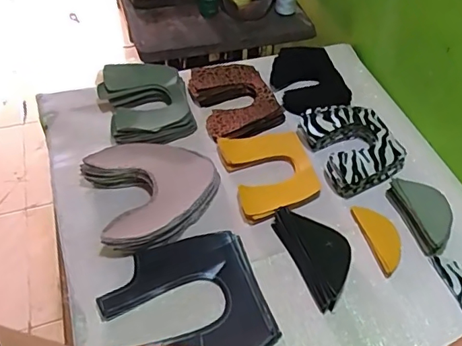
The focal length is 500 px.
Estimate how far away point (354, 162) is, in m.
0.776
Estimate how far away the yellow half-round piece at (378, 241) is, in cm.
69.9
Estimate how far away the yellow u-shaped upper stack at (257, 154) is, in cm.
76.5
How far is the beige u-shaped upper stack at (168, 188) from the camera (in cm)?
70.9
